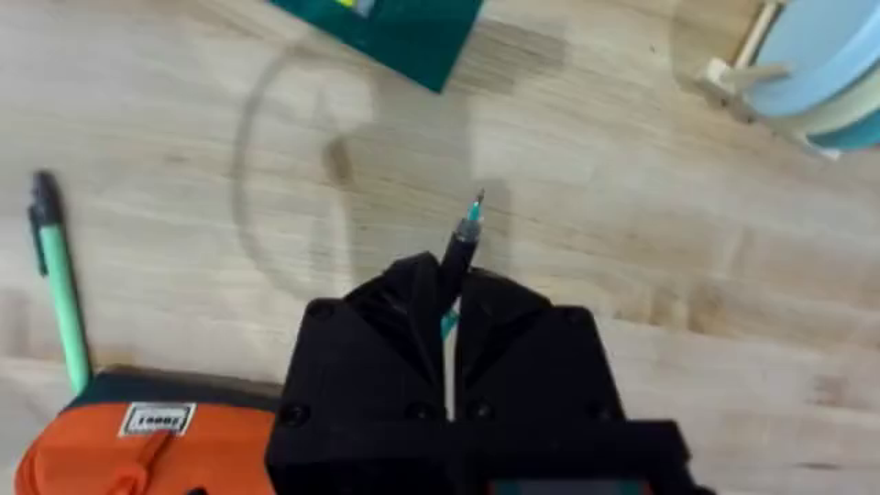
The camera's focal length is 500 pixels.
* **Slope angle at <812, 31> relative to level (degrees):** 80
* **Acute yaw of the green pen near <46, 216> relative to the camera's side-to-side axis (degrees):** 89
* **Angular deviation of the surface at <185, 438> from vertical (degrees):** 16
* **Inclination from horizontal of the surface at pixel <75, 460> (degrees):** 69
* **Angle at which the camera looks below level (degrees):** 74
